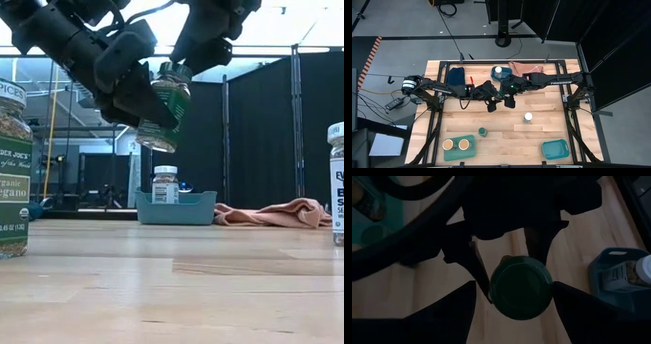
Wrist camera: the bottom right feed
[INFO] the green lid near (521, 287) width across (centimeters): 4
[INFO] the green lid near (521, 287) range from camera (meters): 0.11
